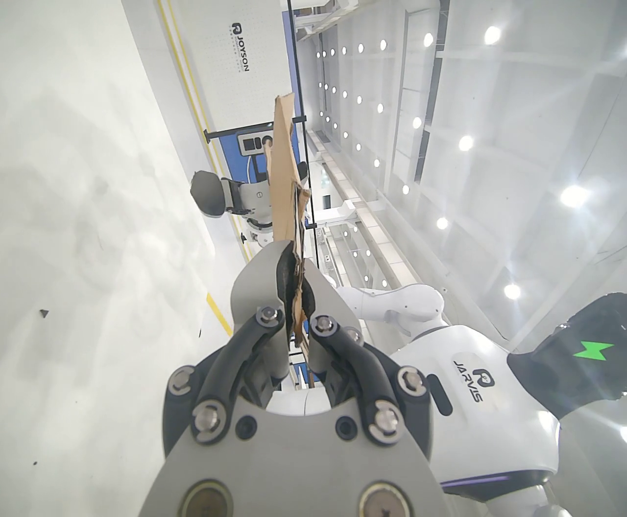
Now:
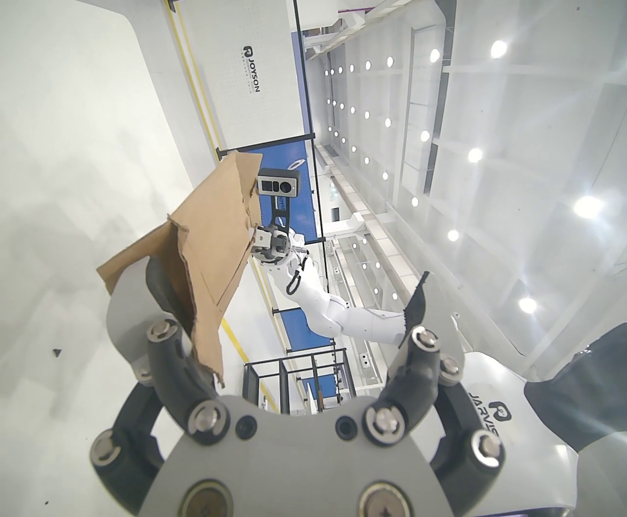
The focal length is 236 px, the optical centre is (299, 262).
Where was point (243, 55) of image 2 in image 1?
[232, 32]
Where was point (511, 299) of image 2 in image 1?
[496, 286]
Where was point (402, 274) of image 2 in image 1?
[392, 261]
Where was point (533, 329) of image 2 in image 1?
[517, 315]
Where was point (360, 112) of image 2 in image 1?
[352, 97]
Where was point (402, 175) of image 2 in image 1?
[394, 162]
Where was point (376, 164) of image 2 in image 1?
[368, 151]
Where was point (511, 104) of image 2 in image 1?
[502, 92]
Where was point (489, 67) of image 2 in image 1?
[482, 53]
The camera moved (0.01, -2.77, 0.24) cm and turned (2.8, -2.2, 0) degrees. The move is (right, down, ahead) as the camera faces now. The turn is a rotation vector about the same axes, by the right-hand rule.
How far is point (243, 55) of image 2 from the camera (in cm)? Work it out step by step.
Match in image 1: (232, 32)
Lens distortion: too large to triangulate
Depth by eye ≈ 227.0 cm
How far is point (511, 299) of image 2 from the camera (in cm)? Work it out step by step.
Match in image 1: (496, 286)
Lens distortion: too large to triangulate
Depth by eye ≈ 386.5 cm
